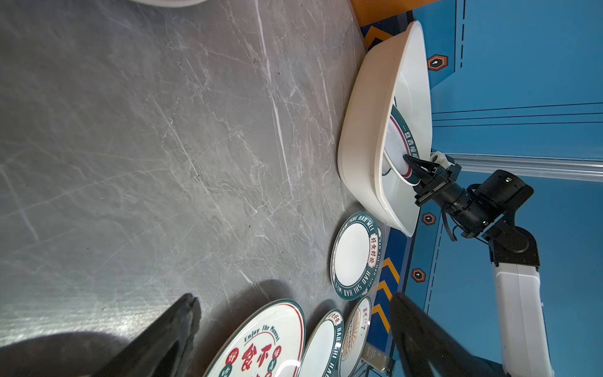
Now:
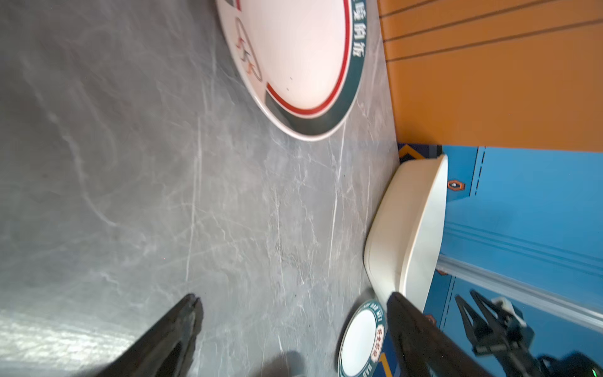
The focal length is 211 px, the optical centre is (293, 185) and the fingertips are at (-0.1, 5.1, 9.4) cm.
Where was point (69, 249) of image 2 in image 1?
out of view
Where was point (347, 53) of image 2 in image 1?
out of view
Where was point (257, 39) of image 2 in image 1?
out of view
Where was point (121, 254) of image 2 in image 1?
out of view
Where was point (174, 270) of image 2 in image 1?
[6, 229]
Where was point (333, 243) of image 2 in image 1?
[288, 160]
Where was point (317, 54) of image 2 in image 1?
out of view
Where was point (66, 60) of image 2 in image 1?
out of view
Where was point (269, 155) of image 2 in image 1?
[116, 46]
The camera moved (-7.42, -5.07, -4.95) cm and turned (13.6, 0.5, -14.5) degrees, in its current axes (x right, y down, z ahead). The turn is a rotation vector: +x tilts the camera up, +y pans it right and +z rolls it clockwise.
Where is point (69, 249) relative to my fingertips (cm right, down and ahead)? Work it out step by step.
Match in image 1: out of view, so can't triangulate
Estimated depth ≈ 11.5 cm
Right of the camera ≈ -12.2 cm
Down from the camera ≈ 3.3 cm
Offset = (right, down, depth) − fingertips = (-12.2, 3.3, 11.5) − (-0.1, 5.1, 9.4) = (-12.1, -1.8, 2.1) cm
Would closing now pinch that exact spot? no
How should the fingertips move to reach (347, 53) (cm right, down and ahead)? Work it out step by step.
Match in image 1: out of view, so can't triangulate
Estimated depth ≈ 26.0 cm
Right of the camera ≈ 6.6 cm
Down from the camera ≈ -15.1 cm
Offset = (right, down, depth) − fingertips = (6.6, -15.1, 26.0) − (-0.1, 5.1, 9.4) = (6.7, -20.2, 16.6) cm
Would closing now pinch that exact spot? no
